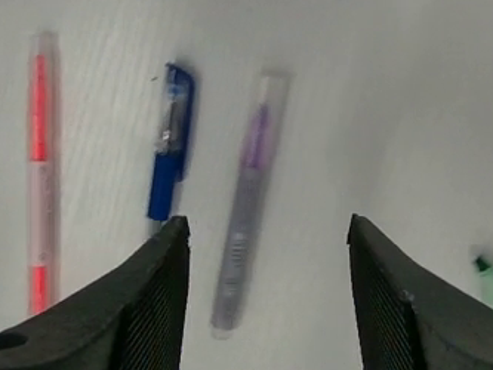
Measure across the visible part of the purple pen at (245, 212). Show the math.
Actual span ≈ 12.3 cm
Edge pixels: (221, 338), (274, 72)
Apparent span = sqrt((274 - 221)^2 + (338 - 72)^2) = 271 px
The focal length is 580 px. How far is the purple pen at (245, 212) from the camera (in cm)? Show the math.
Depth = focal length * actual span / apparent span = 580 * 12.3 / 271 = 26.3 cm
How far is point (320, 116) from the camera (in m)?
0.243
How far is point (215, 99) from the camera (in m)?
0.245
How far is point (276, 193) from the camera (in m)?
0.251
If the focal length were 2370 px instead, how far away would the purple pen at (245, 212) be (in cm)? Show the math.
Depth = focal length * actual span / apparent span = 2370 * 12.3 / 271 = 107.6 cm
